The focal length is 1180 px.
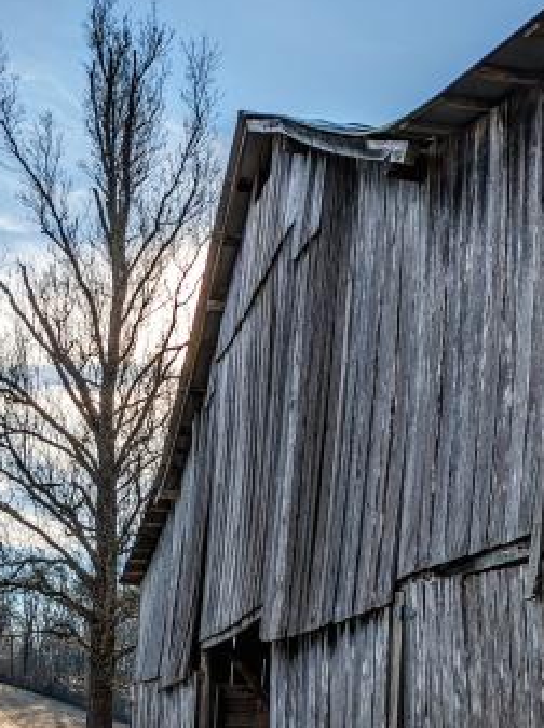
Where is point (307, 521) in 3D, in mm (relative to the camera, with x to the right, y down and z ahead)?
(277, 1215, 9034)

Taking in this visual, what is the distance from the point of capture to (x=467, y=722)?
594 cm

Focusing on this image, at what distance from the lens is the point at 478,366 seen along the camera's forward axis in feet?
20.7

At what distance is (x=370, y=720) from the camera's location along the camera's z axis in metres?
7.31

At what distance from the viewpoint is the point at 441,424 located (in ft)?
21.8

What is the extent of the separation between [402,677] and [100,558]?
1987 cm

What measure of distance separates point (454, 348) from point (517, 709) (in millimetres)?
2085

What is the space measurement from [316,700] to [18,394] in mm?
19096

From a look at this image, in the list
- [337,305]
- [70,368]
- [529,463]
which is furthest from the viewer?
[70,368]

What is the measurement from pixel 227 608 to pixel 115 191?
60.0 feet

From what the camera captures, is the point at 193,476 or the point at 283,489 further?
the point at 193,476

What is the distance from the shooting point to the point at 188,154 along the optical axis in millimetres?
28985

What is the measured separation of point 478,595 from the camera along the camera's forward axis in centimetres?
597

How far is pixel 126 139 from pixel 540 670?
24916 millimetres

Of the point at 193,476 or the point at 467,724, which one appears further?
the point at 193,476

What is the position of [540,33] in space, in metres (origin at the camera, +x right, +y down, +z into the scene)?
(1.19, -1.45, 5.62)

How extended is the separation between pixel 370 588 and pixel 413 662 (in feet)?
2.61

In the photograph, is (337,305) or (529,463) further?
(337,305)

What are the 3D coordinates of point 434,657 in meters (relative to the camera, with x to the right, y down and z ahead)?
(0.91, 1.62, 6.42)

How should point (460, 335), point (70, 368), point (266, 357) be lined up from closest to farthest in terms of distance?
point (460, 335) → point (266, 357) → point (70, 368)

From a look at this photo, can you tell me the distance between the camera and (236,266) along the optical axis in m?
13.5

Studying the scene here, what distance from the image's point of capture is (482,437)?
6.09 m

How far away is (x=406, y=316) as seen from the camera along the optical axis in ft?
24.6
